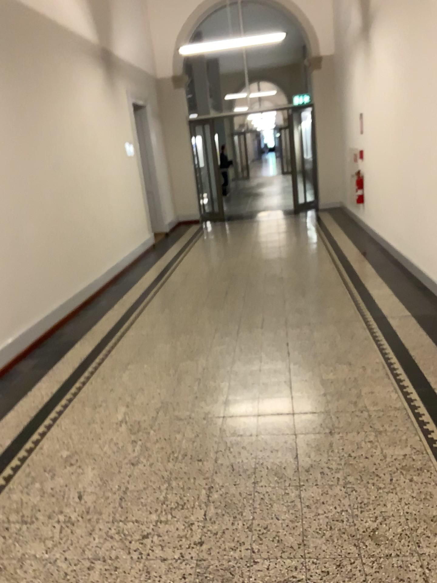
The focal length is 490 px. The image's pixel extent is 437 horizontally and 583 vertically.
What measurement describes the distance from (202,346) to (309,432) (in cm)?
144

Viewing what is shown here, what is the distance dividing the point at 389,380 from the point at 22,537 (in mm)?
2127

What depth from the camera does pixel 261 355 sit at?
3543mm

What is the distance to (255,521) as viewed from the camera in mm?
1996

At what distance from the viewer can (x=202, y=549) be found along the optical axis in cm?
190

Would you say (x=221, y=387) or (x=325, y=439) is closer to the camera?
(x=325, y=439)

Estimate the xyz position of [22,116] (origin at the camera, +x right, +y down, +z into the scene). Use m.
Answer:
(-1.79, -1.58, 4.47)

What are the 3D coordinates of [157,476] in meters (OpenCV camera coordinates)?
(-0.30, 0.89, 2.35)

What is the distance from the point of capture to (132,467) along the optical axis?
2439 millimetres

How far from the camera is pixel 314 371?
3221mm

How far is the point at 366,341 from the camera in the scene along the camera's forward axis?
3.59 m

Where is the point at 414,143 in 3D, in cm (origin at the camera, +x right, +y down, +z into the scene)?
(184, -138, 464)

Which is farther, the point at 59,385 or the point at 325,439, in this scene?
the point at 59,385

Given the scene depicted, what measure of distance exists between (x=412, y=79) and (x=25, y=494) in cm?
461

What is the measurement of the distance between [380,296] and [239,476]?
8.87ft

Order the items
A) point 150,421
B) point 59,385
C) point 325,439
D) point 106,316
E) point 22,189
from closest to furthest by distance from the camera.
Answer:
1. point 325,439
2. point 150,421
3. point 59,385
4. point 22,189
5. point 106,316

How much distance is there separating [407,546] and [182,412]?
1.45 meters

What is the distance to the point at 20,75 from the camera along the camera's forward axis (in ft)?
14.7

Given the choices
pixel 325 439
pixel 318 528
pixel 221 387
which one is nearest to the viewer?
pixel 318 528

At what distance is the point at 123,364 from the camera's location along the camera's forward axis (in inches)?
144

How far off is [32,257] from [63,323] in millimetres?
744

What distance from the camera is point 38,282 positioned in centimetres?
444

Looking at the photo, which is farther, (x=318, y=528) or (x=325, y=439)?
(x=325, y=439)
